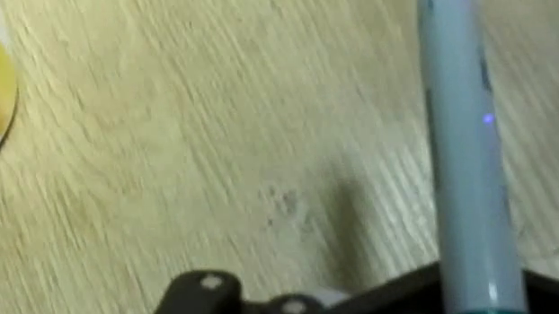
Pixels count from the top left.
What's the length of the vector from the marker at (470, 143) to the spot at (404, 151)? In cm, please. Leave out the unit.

10.5

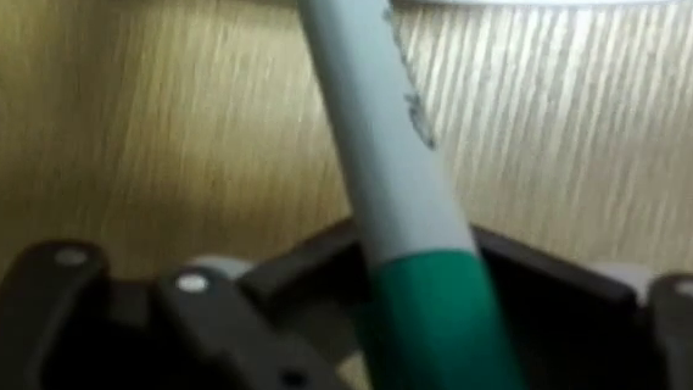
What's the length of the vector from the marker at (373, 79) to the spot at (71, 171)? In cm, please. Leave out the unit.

12.7

